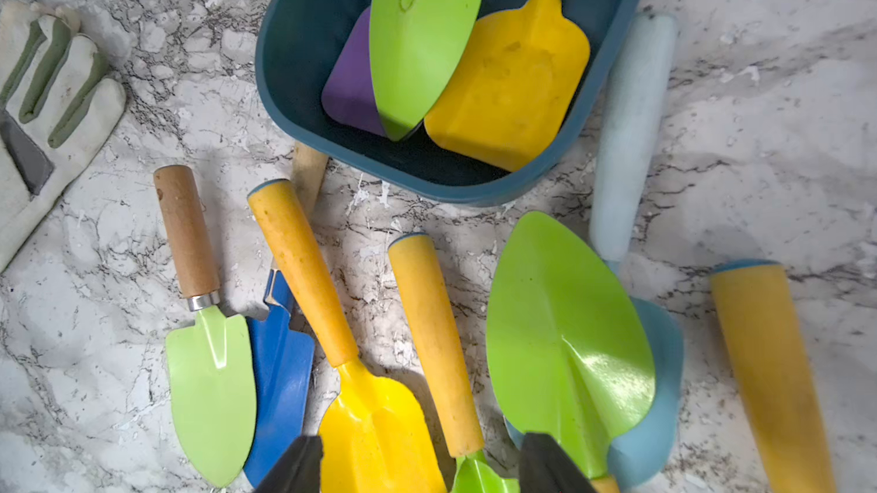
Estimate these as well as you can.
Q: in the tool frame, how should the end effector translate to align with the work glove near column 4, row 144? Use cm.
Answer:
left: 34.9, then up: 0.6
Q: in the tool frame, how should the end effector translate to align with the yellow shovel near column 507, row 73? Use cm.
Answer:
right: 5.1, then up: 6.8
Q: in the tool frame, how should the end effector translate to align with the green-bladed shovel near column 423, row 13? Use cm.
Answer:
right: 0.5, then up: 9.4
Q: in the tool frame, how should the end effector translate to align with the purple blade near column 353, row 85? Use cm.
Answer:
left: 3.6, then up: 6.0
